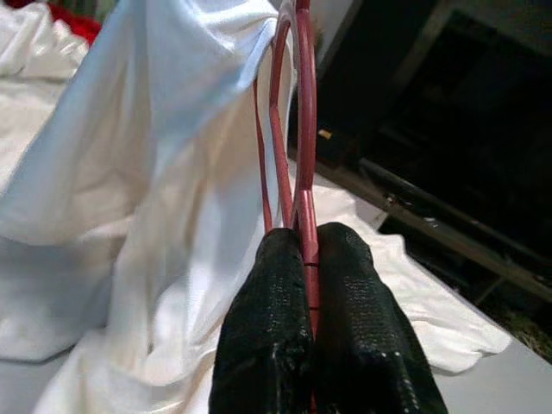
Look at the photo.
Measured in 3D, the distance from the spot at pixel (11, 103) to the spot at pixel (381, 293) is 0.48 metres.
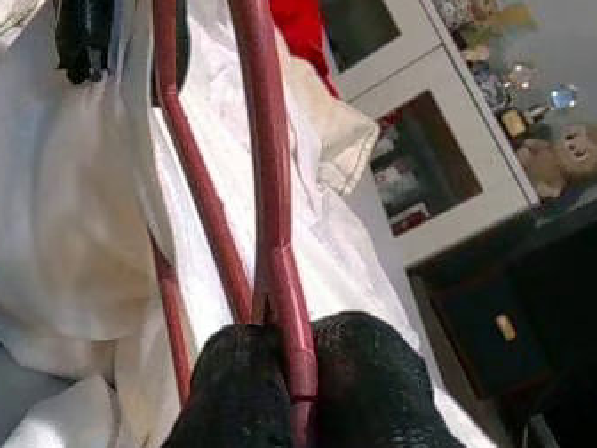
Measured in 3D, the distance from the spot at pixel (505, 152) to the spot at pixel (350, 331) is 1.35 metres.
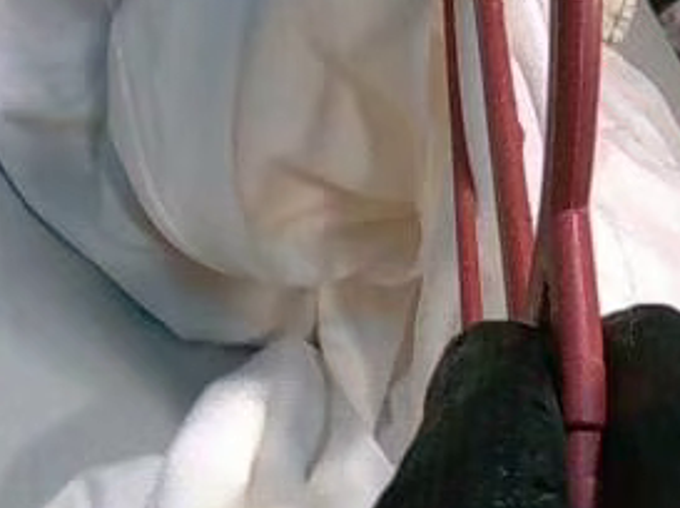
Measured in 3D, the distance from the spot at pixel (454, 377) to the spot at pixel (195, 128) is 0.17 metres.
